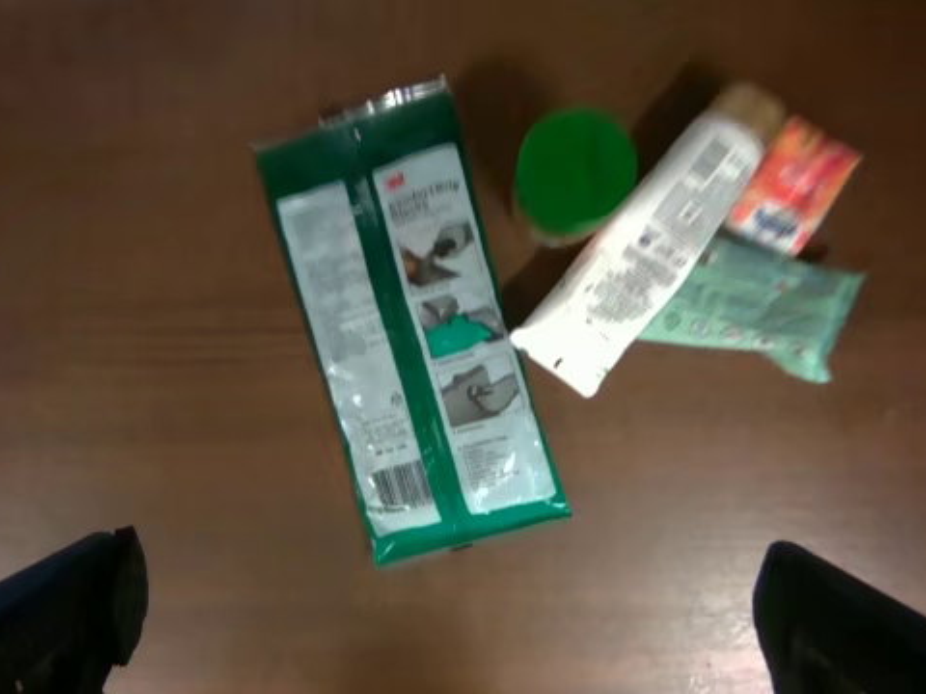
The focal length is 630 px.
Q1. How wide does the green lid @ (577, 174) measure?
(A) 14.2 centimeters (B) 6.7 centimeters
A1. B

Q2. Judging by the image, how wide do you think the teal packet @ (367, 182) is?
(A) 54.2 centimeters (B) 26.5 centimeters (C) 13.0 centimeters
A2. C

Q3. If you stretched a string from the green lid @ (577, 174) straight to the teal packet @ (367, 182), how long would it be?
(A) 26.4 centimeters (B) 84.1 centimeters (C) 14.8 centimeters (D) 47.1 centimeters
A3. C

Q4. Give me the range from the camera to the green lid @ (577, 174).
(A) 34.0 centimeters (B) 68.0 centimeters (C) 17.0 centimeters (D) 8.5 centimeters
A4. A

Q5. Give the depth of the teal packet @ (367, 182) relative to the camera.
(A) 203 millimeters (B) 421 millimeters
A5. B

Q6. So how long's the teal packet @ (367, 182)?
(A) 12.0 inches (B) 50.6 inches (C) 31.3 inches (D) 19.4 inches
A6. A

